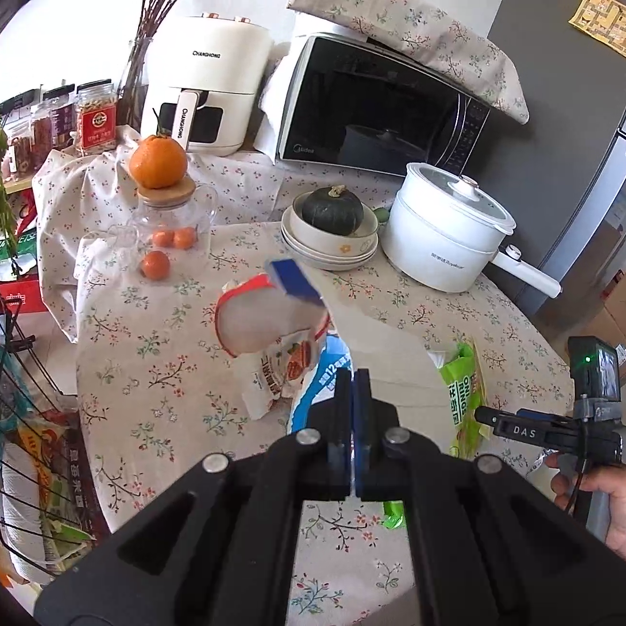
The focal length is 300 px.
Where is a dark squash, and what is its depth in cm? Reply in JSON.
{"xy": [331, 209], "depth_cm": 44.3}
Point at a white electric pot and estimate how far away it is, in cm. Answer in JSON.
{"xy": [446, 229], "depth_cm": 45.5}
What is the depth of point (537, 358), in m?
0.501
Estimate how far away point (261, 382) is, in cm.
26.4
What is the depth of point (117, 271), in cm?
33.2
